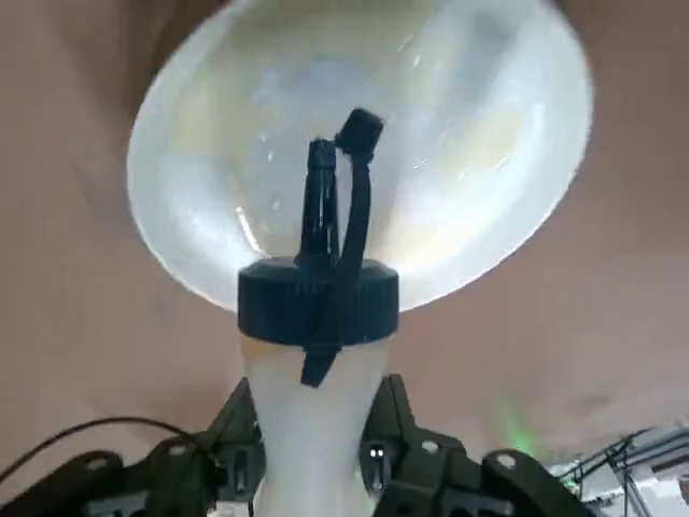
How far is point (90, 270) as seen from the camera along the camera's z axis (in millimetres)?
205

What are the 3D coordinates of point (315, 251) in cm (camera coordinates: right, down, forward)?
(-0.9, -0.3, 11.6)

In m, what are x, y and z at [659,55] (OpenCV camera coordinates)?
(0.126, -0.084, 0.167)

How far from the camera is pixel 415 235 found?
220 millimetres

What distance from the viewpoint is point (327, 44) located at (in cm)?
13.4

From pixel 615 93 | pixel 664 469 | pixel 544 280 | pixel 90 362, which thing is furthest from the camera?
pixel 664 469

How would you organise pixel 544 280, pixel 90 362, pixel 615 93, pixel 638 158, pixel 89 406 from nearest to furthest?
pixel 615 93 → pixel 638 158 → pixel 90 362 → pixel 544 280 → pixel 89 406

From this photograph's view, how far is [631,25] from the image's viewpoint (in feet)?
0.506

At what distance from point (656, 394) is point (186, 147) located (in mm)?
805

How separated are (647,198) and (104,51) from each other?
0.277 meters

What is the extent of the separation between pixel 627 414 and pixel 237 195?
0.868m

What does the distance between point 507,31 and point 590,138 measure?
9.1 cm

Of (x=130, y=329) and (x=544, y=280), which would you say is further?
(x=544, y=280)

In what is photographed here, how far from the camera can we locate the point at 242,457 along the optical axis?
10.8cm

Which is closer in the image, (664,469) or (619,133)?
(619,133)

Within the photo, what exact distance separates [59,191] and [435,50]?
0.504 feet

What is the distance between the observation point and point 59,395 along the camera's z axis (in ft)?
0.984

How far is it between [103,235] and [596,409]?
756mm

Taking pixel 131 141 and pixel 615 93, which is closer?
pixel 131 141

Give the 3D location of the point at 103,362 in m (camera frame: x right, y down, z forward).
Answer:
(-0.162, 0.066, 0.275)

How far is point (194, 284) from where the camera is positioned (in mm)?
194

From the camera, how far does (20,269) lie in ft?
0.640

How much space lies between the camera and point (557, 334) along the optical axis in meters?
0.382
